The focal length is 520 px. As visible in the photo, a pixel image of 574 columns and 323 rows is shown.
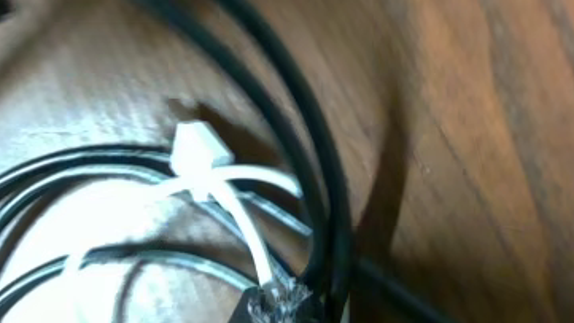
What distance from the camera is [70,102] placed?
0.443 feet

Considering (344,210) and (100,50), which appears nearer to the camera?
(344,210)

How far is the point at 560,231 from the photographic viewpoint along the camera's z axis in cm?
12.0

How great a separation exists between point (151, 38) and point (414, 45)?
0.07 metres

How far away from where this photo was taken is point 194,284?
129 millimetres

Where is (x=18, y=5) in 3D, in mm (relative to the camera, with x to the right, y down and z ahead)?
(-74, -43, 138)

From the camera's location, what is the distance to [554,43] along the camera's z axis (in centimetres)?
12.1

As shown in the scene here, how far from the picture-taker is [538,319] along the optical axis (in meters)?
0.12

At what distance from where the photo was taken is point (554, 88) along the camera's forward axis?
12.1cm

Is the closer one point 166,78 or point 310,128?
point 310,128

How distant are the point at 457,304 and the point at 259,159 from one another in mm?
57

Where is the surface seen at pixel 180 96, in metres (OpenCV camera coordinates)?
(-0.027, -0.017, 0.131)

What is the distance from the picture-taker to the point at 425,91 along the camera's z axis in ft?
0.41

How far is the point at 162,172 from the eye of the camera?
0.425 feet

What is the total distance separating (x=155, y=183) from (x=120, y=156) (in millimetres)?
12

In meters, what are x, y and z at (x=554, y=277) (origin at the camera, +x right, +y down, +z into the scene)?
(0.060, 0.026, 0.119)

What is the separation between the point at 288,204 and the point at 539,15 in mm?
74

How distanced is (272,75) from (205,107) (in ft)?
0.06

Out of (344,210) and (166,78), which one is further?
(166,78)

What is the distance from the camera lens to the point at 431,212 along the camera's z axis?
123mm

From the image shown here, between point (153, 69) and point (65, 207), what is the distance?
4.3 cm
